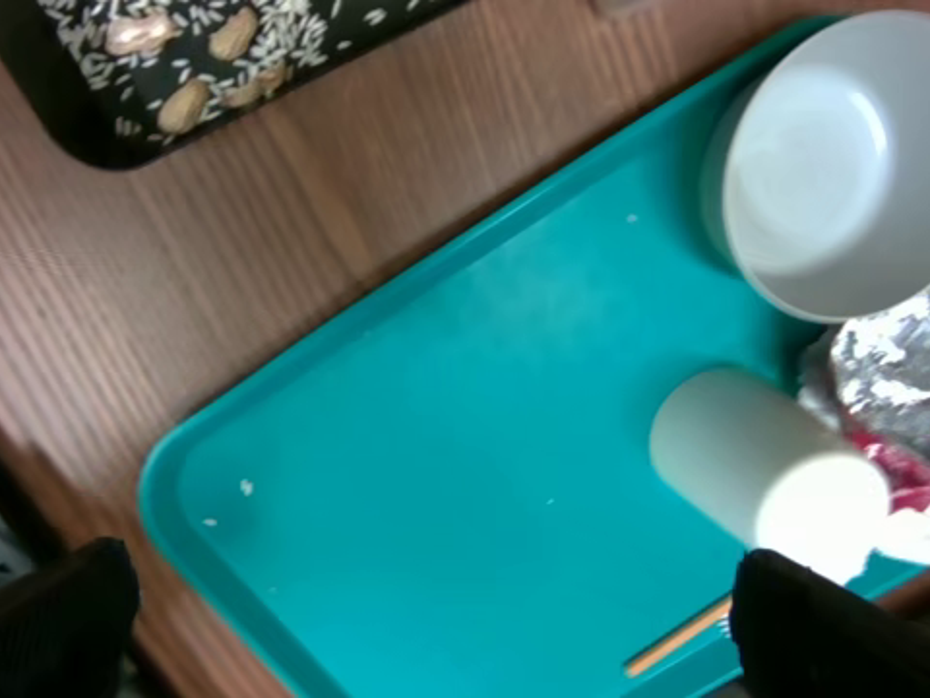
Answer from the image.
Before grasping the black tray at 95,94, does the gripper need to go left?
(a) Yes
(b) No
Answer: a
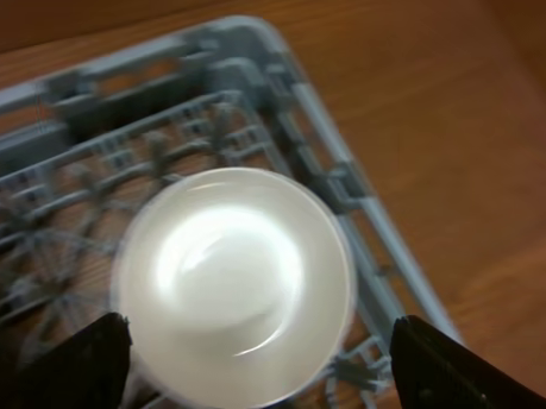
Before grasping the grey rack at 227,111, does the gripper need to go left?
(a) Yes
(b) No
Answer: a
